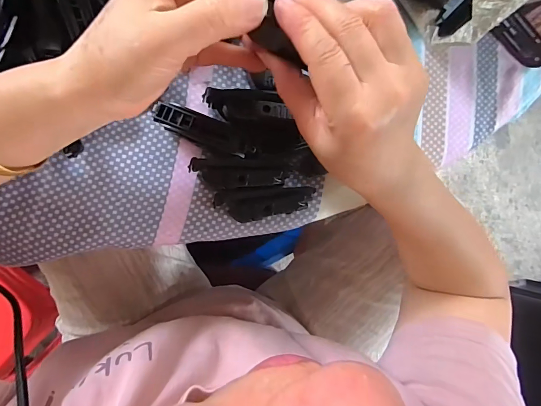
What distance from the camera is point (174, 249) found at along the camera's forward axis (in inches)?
17.58

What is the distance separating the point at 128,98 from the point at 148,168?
10.3 cm

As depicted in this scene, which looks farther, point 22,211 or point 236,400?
point 22,211

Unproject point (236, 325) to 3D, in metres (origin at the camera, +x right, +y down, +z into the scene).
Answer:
(-0.032, 0.113, 0.331)

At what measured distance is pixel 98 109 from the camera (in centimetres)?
18.3

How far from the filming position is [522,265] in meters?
1.316

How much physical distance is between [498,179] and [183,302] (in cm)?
128.1

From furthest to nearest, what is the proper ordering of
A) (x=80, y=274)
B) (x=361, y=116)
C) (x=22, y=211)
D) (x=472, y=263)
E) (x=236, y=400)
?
1. (x=80, y=274)
2. (x=472, y=263)
3. (x=22, y=211)
4. (x=236, y=400)
5. (x=361, y=116)

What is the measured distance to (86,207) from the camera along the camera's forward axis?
268mm

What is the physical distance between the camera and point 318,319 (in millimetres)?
461

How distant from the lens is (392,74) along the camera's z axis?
7.22 inches

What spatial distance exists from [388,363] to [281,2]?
10.96 inches

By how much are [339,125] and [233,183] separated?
107mm

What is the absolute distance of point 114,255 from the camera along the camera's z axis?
36.6 cm

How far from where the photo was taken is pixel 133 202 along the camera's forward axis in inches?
10.88

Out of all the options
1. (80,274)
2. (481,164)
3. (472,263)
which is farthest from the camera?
(481,164)

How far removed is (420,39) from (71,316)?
18.03 inches

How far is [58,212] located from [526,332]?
4.342 ft

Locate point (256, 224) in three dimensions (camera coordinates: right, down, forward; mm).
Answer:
(-12, 18, 296)

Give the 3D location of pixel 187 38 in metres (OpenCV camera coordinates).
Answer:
(-0.039, -0.078, 0.167)

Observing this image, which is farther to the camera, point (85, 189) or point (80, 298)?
point (80, 298)

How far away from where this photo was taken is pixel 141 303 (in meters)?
0.404

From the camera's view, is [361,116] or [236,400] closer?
[361,116]
